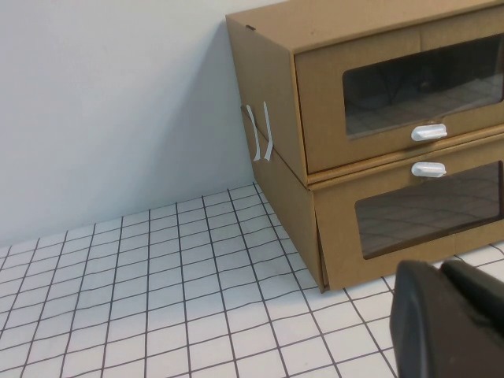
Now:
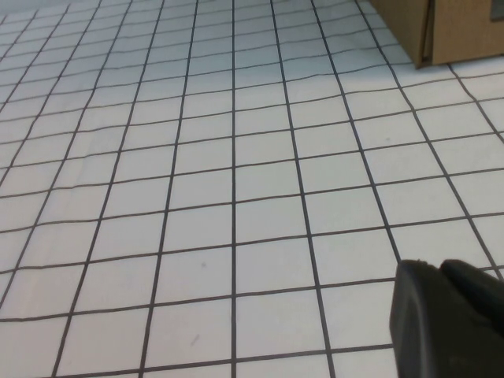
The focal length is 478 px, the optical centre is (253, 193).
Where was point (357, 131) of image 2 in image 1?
[284, 358]
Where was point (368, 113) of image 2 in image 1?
[290, 339]
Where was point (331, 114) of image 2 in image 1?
[263, 342]
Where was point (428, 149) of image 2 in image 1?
[335, 371]
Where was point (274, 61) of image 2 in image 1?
[216, 291]
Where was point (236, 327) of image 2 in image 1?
out of view
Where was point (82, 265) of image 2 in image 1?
out of view
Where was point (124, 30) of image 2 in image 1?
[90, 265]
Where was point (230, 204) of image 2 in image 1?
out of view
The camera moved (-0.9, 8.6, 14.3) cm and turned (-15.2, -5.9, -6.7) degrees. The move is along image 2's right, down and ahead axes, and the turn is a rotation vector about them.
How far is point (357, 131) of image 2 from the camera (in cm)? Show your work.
In image 1: (284, 358)
Lens distortion: small
Without the rotation = (284, 358) rotated by (15.2, 5.9, 6.7) degrees = (320, 231)
Shift in y = 231 - 131 = 100 px
Pixels from centre = 231 - 193 = 38 px
Depth = (focal length * move down - pixels from centre * move ahead) / shift = (478 * 8.6 - 38 * 14.3) / 100 = (4110.8 - 543.4) / 100 = 3567.4 / 100 = 35.7 cm
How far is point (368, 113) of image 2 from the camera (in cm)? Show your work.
In image 1: (290, 339)
Lens distortion: small
Without the rotation = (290, 339) rotated by (15.2, 5.9, 6.7) degrees = (328, 215)
Shift in y = 215 - 113 = 102 px
Pixels from centre = 215 - 193 = 22 px
Depth = (focal length * move down - pixels from centre * move ahead) / shift = (478 * 8.6 - 22 * 14.3) / 102 = (4110.8 - 314.6) / 102 = 3796.2 / 102 = 37.2 cm
